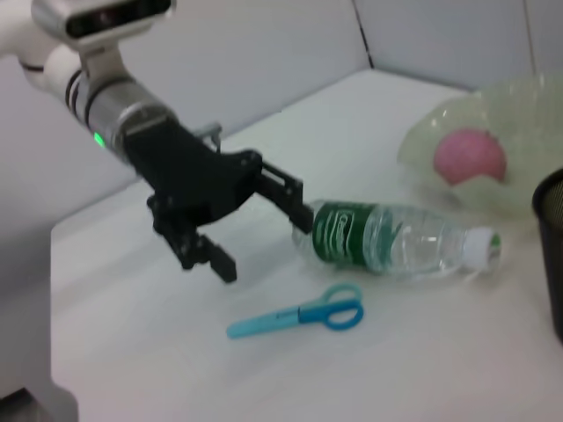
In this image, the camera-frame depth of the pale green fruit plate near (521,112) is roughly 56 cm.
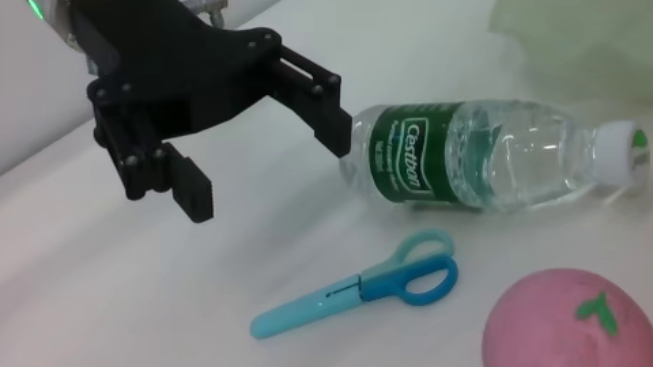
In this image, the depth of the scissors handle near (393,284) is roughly 44 cm.
